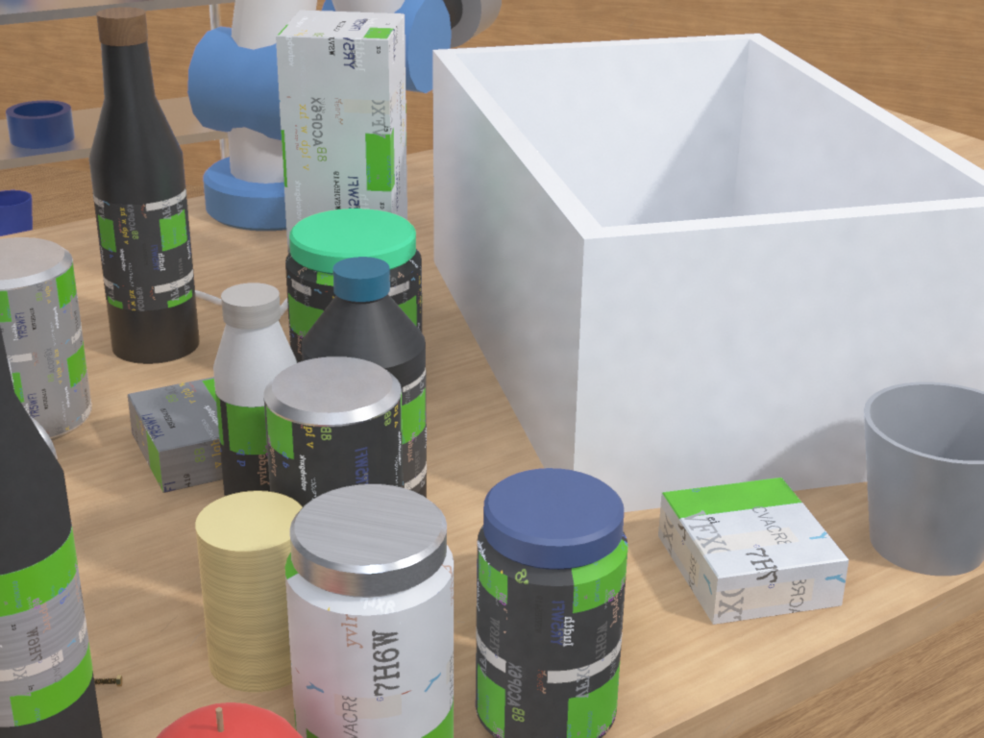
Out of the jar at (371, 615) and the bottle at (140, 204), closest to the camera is the jar.
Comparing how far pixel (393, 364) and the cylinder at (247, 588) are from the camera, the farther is pixel (393, 364).
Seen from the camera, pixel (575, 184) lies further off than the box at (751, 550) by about 0.39 metres.
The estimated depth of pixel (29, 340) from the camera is 0.84 metres.
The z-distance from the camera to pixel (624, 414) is 0.78 metres.
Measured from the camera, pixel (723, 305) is 0.77 metres away.
